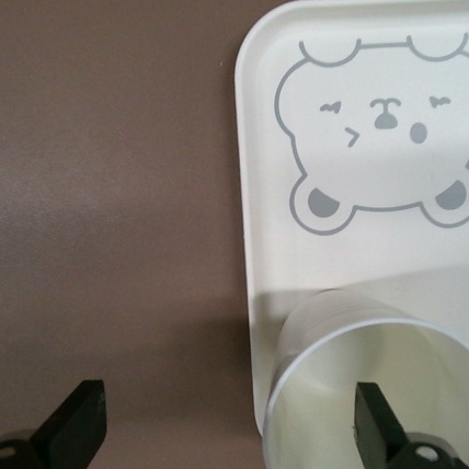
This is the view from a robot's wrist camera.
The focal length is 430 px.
Moving sideways, through which edge could the cup at (315, 432) leave the frame after the shorter trip: left or right?
Right.
Does the printed bear at (382, 122) lie within pixel columns width / 2 to width?
Yes.
